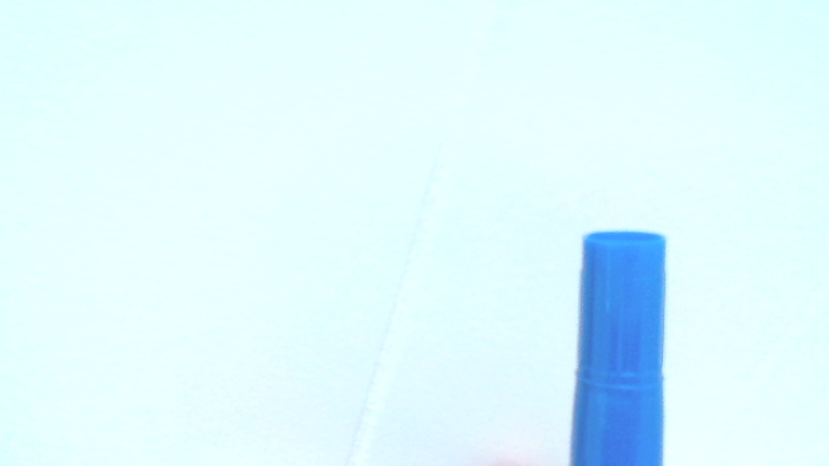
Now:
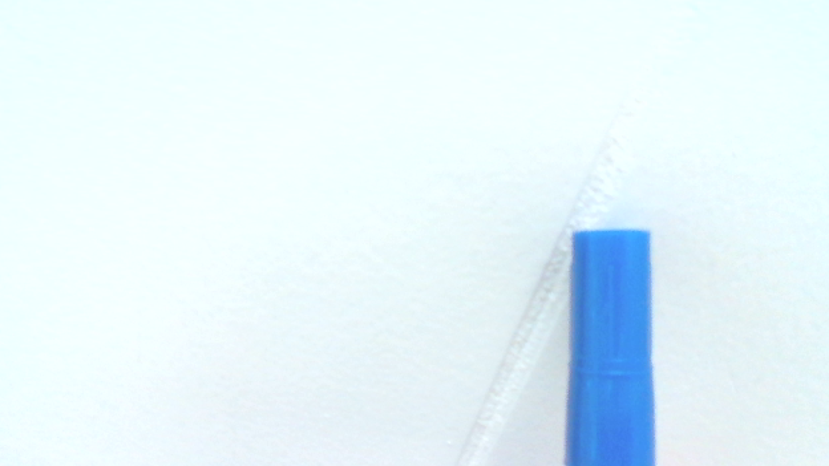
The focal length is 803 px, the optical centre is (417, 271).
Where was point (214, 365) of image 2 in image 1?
[172, 369]
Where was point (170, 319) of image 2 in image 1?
[139, 335]
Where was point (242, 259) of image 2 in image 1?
[190, 292]
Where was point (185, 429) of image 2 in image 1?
[151, 417]
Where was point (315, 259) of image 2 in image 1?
[242, 292]
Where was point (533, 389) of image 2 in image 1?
[404, 382]
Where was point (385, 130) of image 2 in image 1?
[286, 206]
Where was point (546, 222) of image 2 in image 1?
[400, 265]
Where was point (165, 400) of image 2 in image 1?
[136, 395]
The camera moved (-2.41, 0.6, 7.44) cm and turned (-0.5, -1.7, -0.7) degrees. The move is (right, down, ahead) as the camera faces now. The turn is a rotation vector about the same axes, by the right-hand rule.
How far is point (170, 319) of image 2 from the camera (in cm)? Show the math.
Match in image 1: (139, 335)
Lens distortion: small
With the camera's turn undone = (139, 335) rotated by (0.5, 1.7, 0.7) degrees = (165, 324)
Shift in x = 165 − 170 = -5 px, too small to triangulate
Depth by eye ≈ 18.9 cm
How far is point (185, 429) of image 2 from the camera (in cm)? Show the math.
Match in image 1: (151, 417)
Lens distortion: small
With the camera's turn undone = (151, 417) rotated by (0.5, 1.7, 0.7) degrees = (176, 405)
Shift in y = 405 − 429 = -24 px
Pixels from centre = 405 − 271 = 134 px
Depth = (focal length × move down − pixels from centre × move ahead) ÷ shift = (803 × 0.6 − 134 × 7.44) ÷ (-24) = (481.8 − 996.96) ÷ (-24) = -515.16 ÷ (-24) = 21.5 cm
